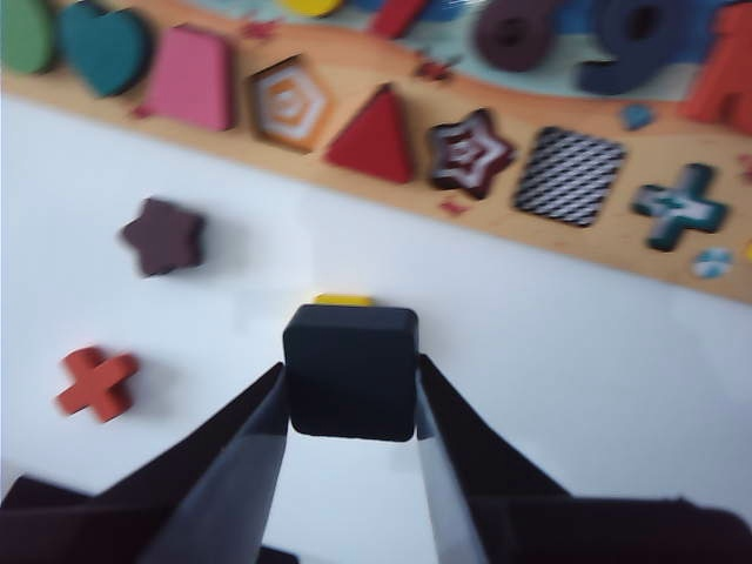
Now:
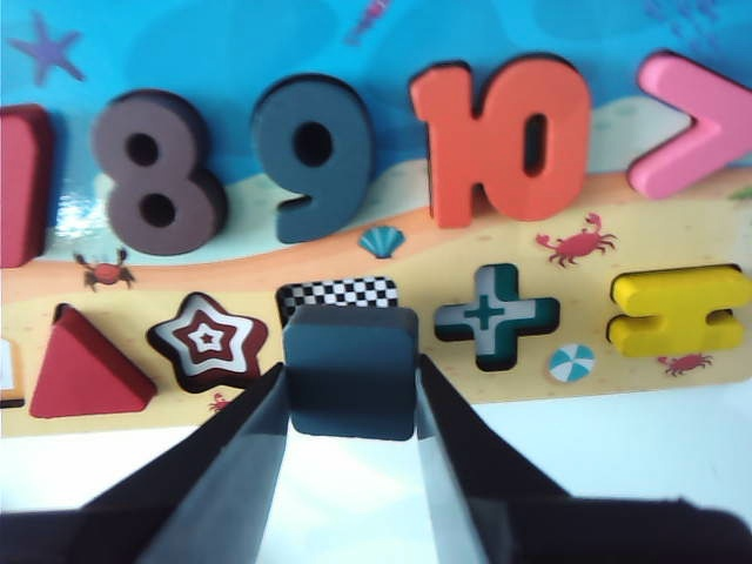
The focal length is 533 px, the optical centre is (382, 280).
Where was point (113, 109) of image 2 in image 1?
out of view
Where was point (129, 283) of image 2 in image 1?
[442, 85]
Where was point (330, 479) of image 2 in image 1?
[498, 292]
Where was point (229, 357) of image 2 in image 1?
[468, 172]
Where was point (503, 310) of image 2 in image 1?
[683, 206]
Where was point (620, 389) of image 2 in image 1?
[738, 296]
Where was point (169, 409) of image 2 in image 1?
[413, 195]
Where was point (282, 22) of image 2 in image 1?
out of view
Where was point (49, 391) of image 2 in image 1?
[347, 145]
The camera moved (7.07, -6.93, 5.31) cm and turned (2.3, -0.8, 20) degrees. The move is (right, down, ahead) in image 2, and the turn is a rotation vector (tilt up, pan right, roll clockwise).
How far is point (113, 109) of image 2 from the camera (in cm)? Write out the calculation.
Same point in image 1: out of view, so can't triangulate
Depth ~ 12.2 cm
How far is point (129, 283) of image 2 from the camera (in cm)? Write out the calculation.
Same point in image 1: (442, 85)
Lens distortion: small
Corrected for the turn = (442, 85) rotated by (-2.3, 0.8, -20) degrees = (383, 99)
Disparity in x = 383 - 129 = 254 px
Pixels from centre = 383 - 382 = 1 px
Depth = (focal length * move right - pixels from centre * move ahead) / disparity = (533 * 7.07 - 1 * 5.31) / 254 = (3768.31 - 5.31) / 254 = 3763 / 254 = 14.8 cm
